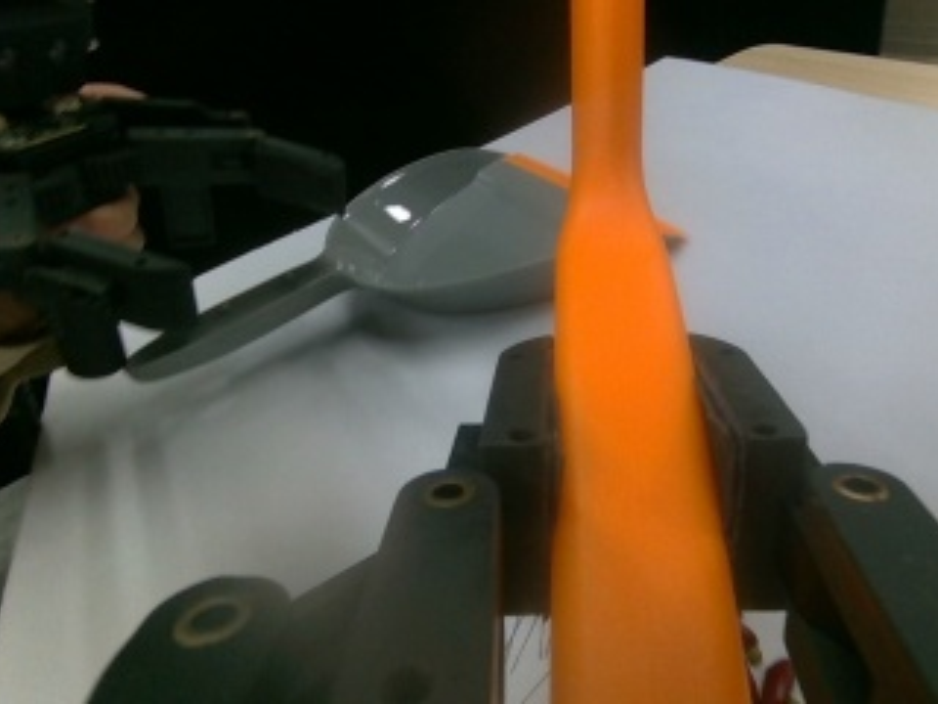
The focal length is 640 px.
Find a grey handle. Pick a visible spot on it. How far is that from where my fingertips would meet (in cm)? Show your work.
Where the fingertips would meet: at (612, 388), depth: about 11.2 cm
Grey handle: at (279, 300), depth: about 30.7 cm
Ahead = object depth - fingertip depth = 30.7 - 11.2 = 19.5 cm
Right of the fingertips: about -14.5 cm
Down from the fingertips: about -3.1 cm
Straight-line distance = sqrt(ahead^2 + right^2 + down^2) = sqrt(19.5^2 + (-14.5)^2 + (-3.1)^2) = 24.5 cm
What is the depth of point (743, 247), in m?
0.301
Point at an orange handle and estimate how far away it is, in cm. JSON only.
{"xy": [646, 646], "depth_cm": 6.5}
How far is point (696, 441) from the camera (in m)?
0.082
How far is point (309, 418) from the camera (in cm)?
28.5
